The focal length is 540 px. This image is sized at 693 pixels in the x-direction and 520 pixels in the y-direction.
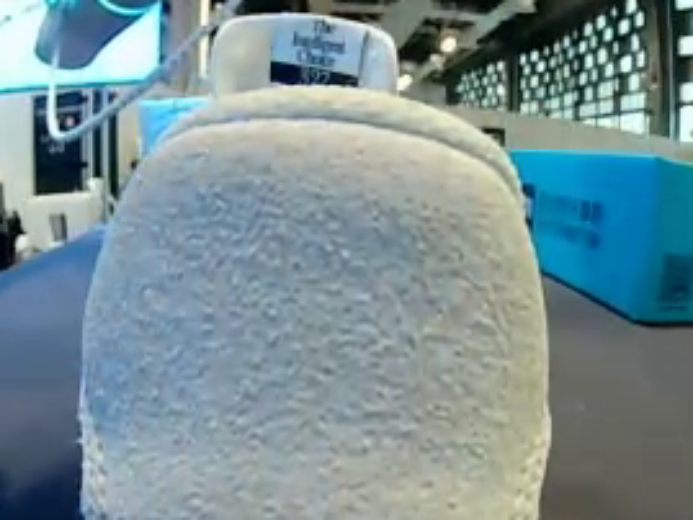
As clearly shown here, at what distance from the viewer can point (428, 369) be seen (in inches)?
2.52

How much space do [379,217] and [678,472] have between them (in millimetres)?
215

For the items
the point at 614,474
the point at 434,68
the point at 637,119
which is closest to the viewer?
the point at 614,474

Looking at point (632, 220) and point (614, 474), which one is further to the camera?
point (632, 220)

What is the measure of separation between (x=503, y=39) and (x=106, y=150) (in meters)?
6.183

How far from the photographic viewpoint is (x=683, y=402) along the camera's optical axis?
0.868 ft

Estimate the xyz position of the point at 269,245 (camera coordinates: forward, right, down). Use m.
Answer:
(0.066, -0.009, -0.002)

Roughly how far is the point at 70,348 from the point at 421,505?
1.065 feet

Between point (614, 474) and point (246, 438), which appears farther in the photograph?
point (614, 474)

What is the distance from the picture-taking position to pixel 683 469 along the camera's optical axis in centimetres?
19.6

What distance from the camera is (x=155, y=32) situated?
1736mm

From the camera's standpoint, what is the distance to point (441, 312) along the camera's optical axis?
65mm

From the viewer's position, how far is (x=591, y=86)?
689.8 cm

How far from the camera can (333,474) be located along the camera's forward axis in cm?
5.9

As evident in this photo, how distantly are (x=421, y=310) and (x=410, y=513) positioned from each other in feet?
0.080

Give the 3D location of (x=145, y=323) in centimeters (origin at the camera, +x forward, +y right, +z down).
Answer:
(6.5, -2.5, 0.8)

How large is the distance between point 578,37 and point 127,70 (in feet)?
23.655

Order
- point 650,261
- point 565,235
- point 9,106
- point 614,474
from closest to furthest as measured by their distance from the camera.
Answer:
1. point 614,474
2. point 650,261
3. point 565,235
4. point 9,106

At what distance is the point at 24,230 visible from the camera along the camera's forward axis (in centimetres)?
388.7

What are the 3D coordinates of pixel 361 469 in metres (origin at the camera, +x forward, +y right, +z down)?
(0.060, 0.002, 0.024)

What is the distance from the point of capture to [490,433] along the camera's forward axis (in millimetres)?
64

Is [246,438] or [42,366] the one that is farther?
[42,366]

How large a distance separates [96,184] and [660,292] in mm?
4309
